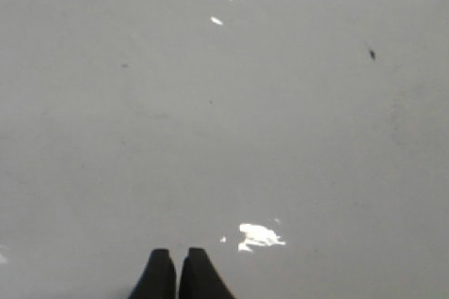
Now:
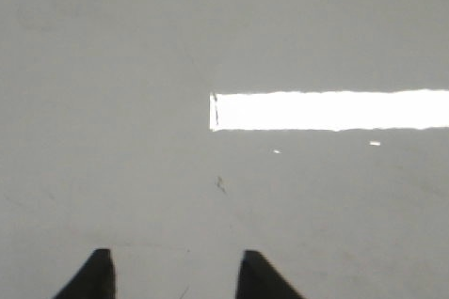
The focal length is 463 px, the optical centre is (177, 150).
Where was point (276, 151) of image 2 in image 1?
out of view
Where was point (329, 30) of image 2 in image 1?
out of view
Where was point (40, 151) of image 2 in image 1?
out of view
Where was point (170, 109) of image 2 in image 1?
out of view
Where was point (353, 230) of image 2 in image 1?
out of view
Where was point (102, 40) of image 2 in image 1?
out of view
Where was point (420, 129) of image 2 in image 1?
out of view
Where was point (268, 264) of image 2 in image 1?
on the gripper
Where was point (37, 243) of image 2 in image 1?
out of view
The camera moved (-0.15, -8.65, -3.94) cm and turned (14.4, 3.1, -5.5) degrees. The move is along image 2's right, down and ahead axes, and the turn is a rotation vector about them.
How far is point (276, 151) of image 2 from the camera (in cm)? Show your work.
Same point in image 1: out of view, so can't triangulate
Depth by eye ≈ 22.9 cm
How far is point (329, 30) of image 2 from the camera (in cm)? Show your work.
Same point in image 1: out of view, so can't triangulate
Depth by eye ≈ 25.3 cm
